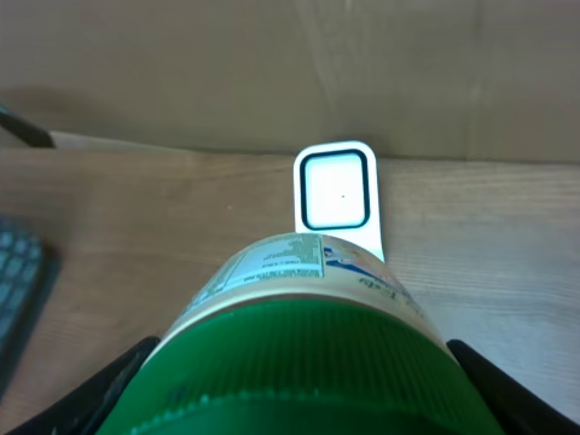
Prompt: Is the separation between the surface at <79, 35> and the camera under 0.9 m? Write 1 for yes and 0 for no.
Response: 1

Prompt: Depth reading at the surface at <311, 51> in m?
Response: Around 0.362 m.

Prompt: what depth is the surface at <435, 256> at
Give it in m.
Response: Around 0.412 m.

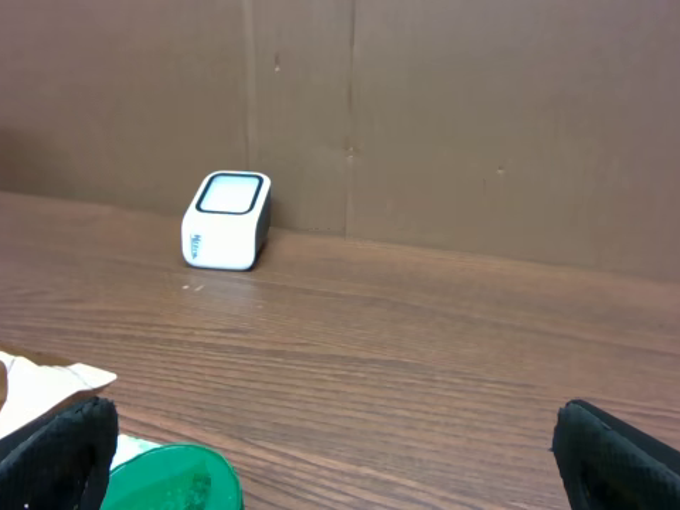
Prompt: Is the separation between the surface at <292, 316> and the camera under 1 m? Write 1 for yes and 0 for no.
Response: 1

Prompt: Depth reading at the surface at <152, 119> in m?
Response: Around 0.677 m.

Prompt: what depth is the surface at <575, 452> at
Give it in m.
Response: Around 0.087 m.

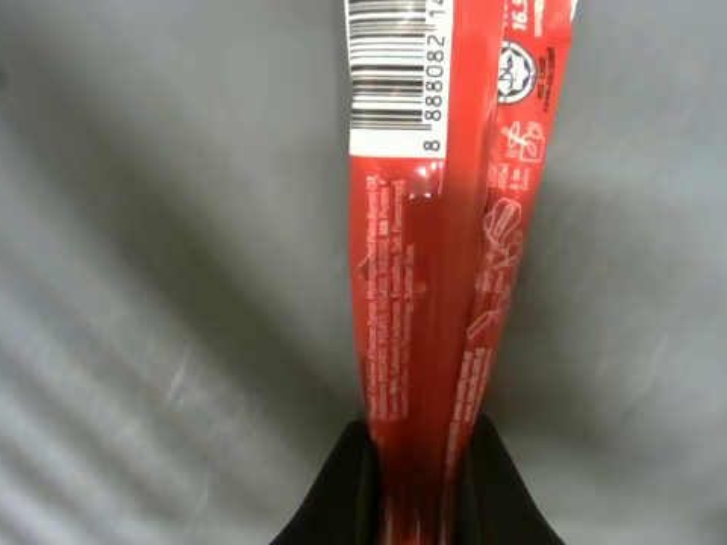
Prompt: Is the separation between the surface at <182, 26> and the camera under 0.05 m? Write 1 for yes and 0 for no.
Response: 0

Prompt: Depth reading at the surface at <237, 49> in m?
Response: Around 0.079 m.

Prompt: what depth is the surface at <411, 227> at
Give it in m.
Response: Around 0.073 m.

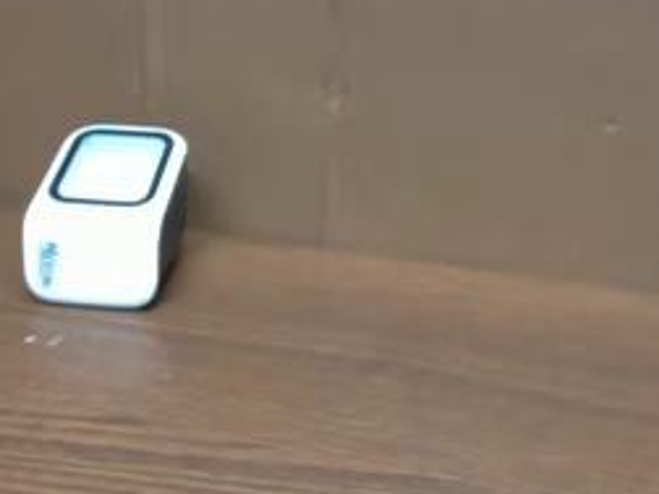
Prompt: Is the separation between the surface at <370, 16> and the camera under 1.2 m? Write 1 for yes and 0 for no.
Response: 1

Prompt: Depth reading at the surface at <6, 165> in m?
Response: Around 0.718 m.

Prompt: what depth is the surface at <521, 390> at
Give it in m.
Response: Around 0.477 m.

